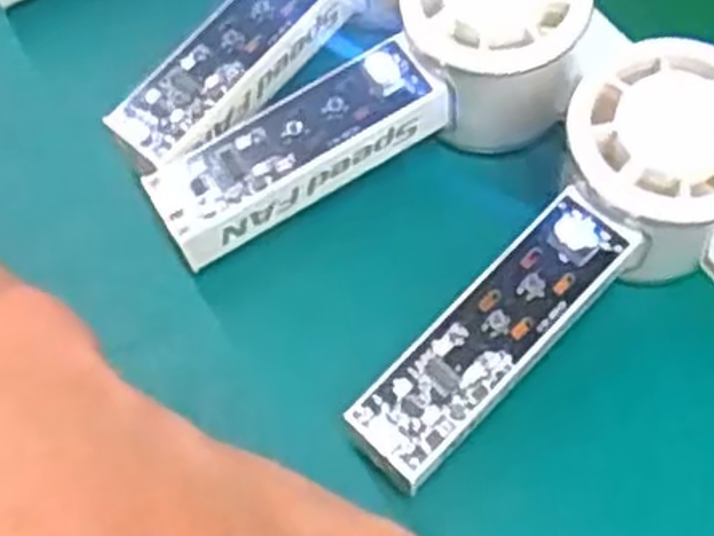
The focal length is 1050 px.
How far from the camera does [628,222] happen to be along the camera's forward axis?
0.301 metres

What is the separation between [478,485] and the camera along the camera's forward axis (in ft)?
0.998

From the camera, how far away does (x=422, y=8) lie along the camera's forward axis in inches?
12.50

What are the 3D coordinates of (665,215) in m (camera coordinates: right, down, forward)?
(0.085, -0.015, 0.296)

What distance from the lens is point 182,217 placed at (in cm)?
31.5

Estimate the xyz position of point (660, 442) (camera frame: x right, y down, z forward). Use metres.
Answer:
(0.089, 0.051, 0.317)

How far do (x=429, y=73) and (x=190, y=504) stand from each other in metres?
0.193

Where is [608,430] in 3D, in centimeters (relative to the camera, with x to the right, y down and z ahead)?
(7.4, 4.8, 31.5)

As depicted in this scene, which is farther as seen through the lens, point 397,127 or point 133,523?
point 397,127

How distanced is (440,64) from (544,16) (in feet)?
0.115

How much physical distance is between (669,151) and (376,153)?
8.9 centimetres

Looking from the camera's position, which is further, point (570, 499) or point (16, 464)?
point (570, 499)

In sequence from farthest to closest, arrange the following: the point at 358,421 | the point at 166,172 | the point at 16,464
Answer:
the point at 166,172 → the point at 358,421 → the point at 16,464

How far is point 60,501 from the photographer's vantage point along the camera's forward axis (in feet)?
0.495

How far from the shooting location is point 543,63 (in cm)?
31.3

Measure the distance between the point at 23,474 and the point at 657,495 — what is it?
212mm

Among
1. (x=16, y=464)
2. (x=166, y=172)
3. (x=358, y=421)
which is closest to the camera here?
(x=16, y=464)

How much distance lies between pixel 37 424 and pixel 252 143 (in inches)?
7.04

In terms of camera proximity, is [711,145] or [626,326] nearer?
[711,145]

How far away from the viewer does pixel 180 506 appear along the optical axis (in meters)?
0.162

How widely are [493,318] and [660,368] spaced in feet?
0.208

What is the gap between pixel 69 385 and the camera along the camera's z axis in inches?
6.34

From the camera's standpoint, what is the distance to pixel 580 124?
30.3 cm
